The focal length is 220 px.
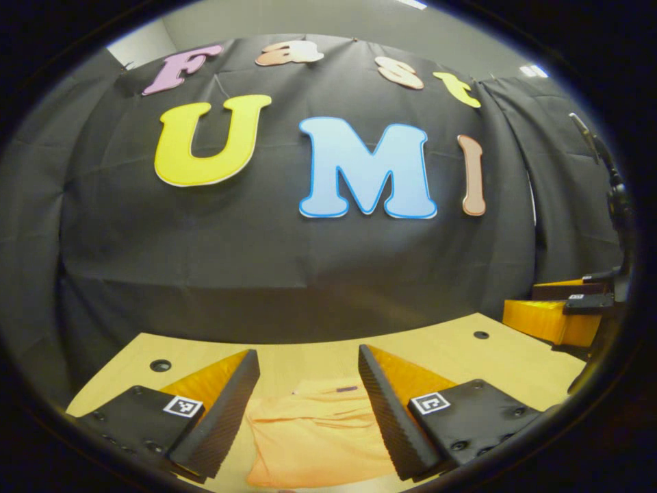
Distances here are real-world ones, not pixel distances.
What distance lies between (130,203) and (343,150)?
2.032 feet

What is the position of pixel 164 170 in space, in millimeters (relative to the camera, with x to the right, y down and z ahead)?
(-439, -245, 440)

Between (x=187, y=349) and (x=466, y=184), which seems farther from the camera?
(x=466, y=184)

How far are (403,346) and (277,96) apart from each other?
2.844ft

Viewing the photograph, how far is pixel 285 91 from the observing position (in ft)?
1.60

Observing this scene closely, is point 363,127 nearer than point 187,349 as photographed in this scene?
No

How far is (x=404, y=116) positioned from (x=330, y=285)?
0.63m

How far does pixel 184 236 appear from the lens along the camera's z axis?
465 millimetres

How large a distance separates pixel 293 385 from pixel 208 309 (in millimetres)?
306

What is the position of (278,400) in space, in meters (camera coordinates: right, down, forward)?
(-0.081, 0.316, 0.294)

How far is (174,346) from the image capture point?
1.357ft

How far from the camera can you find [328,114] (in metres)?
0.50

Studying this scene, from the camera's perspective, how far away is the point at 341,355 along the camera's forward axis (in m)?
0.47

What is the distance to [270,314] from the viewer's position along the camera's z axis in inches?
20.15

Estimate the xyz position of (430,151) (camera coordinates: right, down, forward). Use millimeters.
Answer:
(324, -332, 569)

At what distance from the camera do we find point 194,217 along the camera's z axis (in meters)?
0.47

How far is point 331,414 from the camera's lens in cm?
26.3

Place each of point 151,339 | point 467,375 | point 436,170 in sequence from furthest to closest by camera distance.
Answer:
point 436,170
point 151,339
point 467,375

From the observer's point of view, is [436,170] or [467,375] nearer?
[467,375]

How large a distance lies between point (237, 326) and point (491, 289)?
88.6 centimetres

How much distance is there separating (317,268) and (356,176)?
0.918 ft

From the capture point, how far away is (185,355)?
1.278 feet

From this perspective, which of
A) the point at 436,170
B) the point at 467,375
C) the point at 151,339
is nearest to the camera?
the point at 467,375
